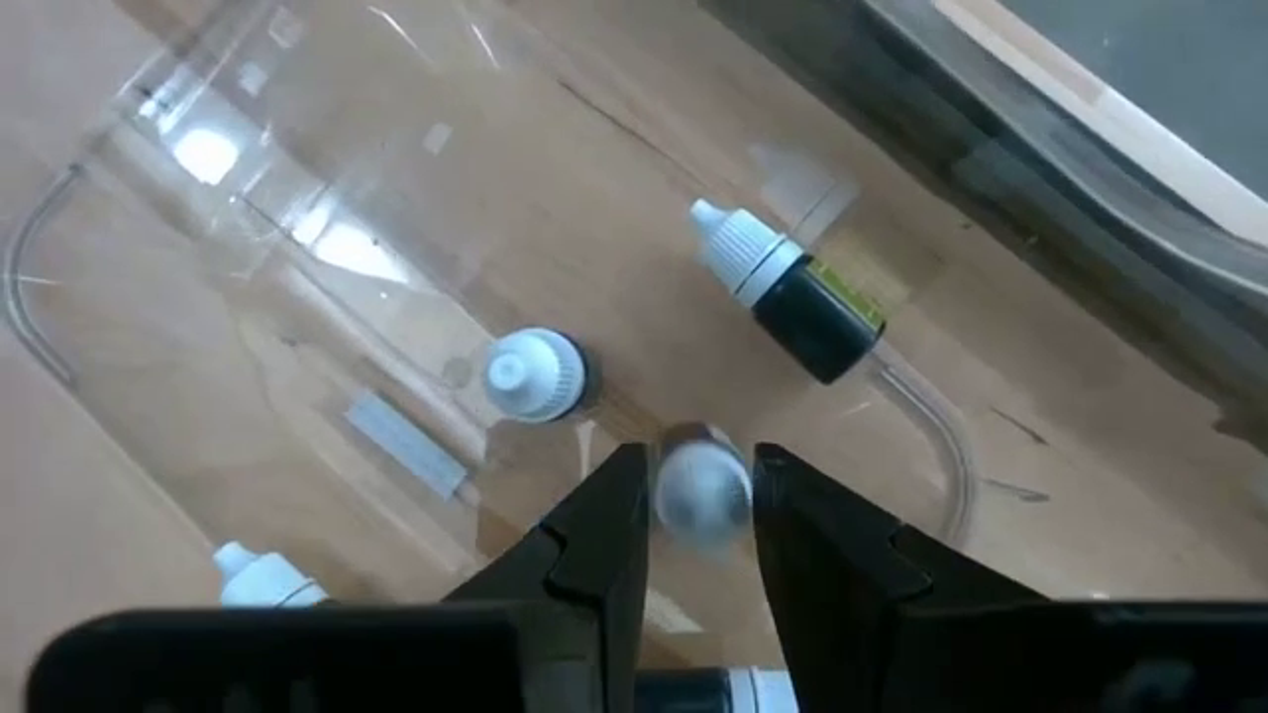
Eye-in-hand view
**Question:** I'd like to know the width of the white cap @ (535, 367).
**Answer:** 20 mm.

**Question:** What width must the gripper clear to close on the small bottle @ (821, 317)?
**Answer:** 16 mm.

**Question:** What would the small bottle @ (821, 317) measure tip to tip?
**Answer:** 48 mm.

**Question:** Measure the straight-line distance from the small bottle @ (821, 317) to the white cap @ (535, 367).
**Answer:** 60 mm.

